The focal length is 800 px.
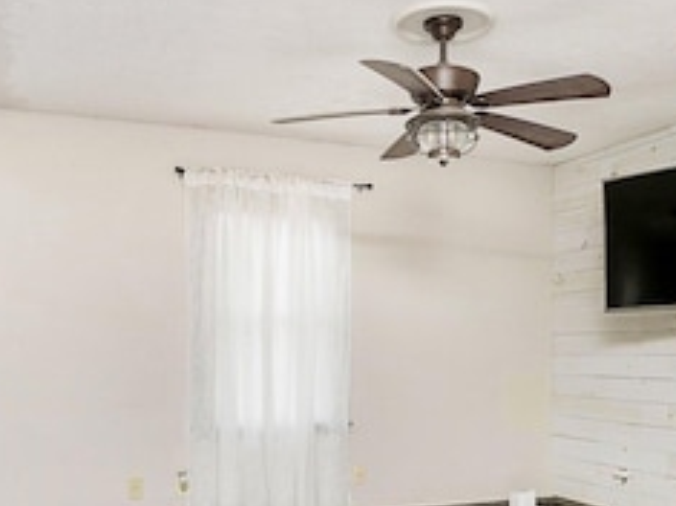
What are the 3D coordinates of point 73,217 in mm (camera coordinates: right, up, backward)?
(-1555, 188, -4811)

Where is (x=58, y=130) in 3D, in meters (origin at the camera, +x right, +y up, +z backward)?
(-1.63, 0.69, -4.84)

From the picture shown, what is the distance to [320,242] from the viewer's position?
521 cm

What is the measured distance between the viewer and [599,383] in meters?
5.44

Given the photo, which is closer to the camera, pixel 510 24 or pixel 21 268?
pixel 510 24

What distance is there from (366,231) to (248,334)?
1.08 metres

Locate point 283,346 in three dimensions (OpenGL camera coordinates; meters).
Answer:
(-0.34, -0.61, -5.04)

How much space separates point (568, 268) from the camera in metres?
5.81

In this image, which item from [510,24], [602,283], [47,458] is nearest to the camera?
[510,24]

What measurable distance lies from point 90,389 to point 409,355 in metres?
2.09

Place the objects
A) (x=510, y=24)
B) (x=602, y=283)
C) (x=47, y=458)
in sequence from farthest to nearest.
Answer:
(x=602, y=283), (x=47, y=458), (x=510, y=24)

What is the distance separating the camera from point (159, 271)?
493cm

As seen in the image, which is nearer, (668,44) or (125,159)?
(668,44)

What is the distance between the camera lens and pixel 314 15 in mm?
3419

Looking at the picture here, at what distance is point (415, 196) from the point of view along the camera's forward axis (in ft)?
18.3

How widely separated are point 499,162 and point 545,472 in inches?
90.2

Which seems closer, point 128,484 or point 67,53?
point 67,53

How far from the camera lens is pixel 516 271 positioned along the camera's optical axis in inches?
230

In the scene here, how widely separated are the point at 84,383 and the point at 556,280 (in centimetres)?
338

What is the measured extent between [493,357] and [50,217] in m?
3.09

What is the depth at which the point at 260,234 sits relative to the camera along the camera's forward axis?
508 centimetres

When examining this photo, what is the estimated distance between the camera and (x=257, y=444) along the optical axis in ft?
16.1

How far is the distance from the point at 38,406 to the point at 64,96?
5.75 feet
